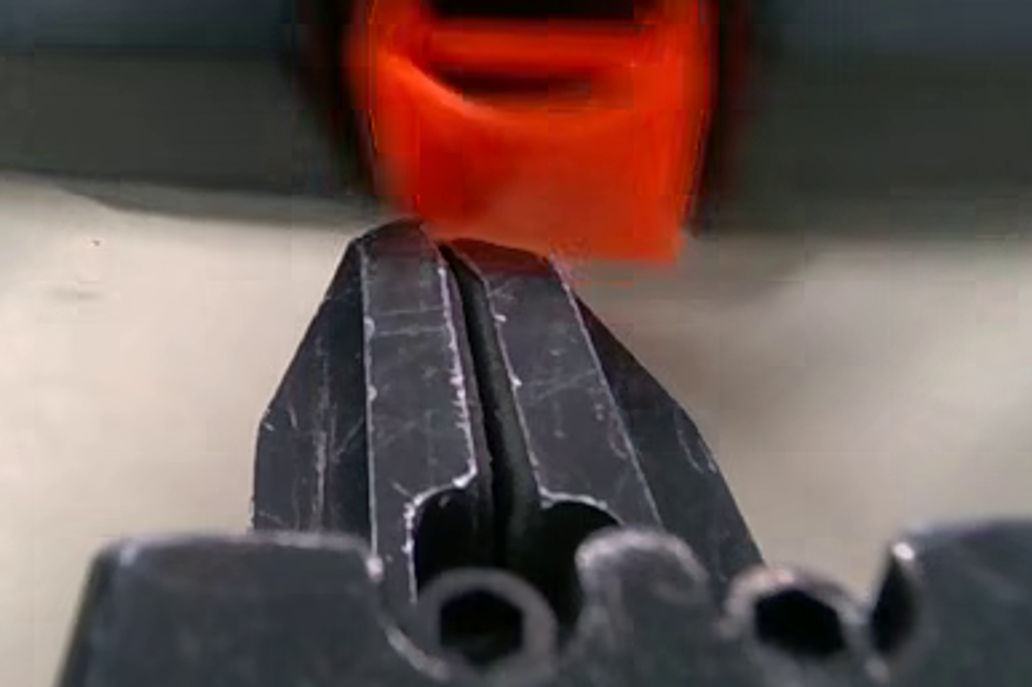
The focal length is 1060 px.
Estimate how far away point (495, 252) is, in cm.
8.1
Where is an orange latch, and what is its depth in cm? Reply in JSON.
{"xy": [522, 132], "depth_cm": 7.2}
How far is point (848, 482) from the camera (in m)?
0.103
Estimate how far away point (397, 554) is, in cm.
5.8
